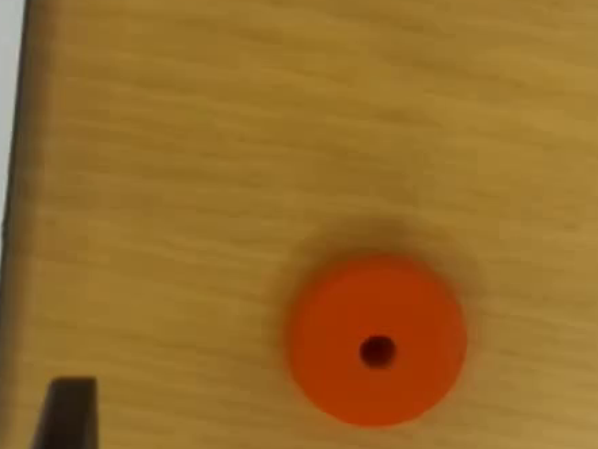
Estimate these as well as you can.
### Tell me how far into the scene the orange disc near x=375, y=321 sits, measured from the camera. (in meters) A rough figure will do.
about 0.20 meters

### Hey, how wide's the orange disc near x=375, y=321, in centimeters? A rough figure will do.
about 4 centimeters

